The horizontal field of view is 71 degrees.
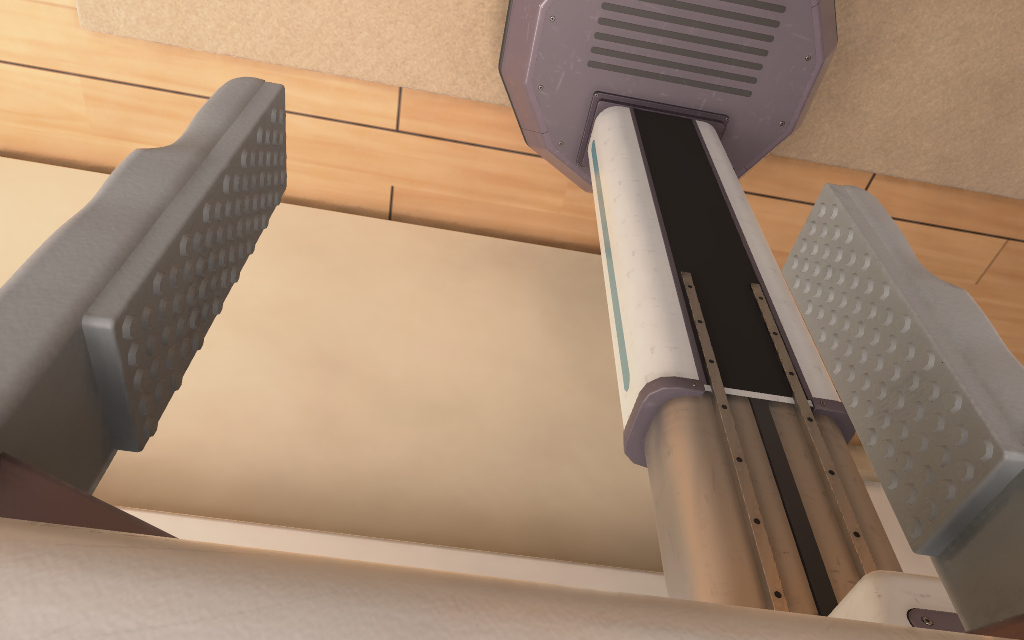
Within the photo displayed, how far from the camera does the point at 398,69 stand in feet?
4.526

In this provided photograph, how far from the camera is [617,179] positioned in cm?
97.8

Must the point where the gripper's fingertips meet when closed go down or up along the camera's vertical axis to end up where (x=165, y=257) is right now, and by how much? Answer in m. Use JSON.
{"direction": "down", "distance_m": 0.019}

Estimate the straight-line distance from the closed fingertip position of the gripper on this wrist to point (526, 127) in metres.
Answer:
1.153

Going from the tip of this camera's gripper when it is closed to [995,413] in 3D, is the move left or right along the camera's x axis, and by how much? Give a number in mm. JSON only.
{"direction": "right", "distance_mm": 55}

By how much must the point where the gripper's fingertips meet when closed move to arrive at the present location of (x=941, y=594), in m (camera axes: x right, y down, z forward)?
(0.179, 0.147, 0.171)

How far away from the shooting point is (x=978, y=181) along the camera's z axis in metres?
1.500

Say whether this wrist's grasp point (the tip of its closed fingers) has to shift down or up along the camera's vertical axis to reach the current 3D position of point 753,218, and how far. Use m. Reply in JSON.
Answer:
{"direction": "up", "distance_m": 0.106}

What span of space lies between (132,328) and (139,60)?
1571 millimetres

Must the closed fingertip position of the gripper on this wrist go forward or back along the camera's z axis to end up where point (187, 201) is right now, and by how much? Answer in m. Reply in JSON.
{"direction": "back", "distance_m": 0.046}

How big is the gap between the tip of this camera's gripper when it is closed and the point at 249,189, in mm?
58

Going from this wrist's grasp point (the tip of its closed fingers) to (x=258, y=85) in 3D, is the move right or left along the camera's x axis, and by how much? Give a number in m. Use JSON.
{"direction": "left", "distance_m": 0.053}

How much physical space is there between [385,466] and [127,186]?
0.991 metres

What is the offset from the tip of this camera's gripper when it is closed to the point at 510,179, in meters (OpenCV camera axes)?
(-0.011, -0.275, 1.403)

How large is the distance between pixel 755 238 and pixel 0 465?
91.0 cm

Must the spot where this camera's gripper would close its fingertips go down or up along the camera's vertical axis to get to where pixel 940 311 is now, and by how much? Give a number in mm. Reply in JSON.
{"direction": "down", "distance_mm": 26}

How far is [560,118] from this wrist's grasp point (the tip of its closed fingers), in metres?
1.096

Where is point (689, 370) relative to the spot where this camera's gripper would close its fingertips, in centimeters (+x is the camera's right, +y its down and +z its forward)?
(15.8, 7.4, 53.2)

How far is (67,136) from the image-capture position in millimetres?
1507

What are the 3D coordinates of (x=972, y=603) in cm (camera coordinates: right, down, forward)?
(6.0, 3.7, 9.4)
